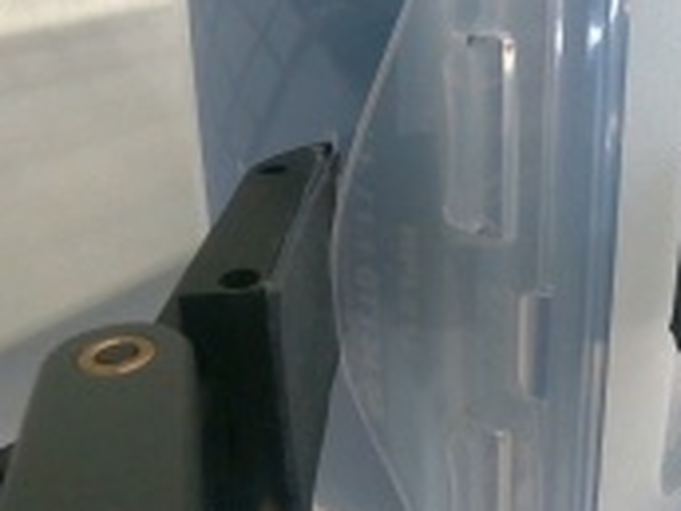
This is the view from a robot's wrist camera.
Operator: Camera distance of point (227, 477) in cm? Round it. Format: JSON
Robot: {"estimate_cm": 9}
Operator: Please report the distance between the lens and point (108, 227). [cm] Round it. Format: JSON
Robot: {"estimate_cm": 36}
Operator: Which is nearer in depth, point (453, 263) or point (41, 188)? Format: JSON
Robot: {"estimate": "point (453, 263)"}
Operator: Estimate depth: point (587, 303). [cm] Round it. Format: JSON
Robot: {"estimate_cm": 11}
